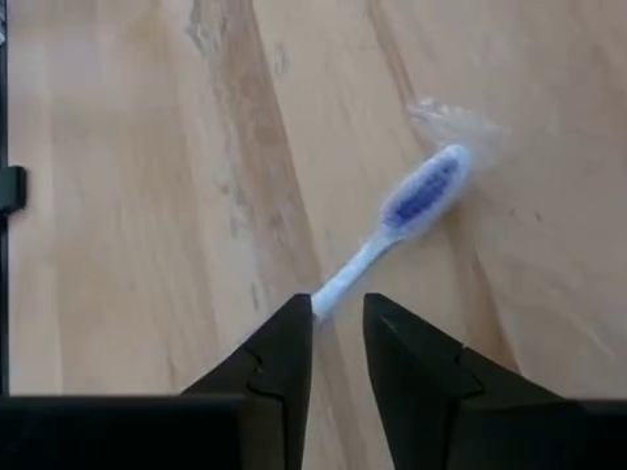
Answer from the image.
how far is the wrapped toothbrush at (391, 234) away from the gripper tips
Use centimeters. About 3.5 cm.
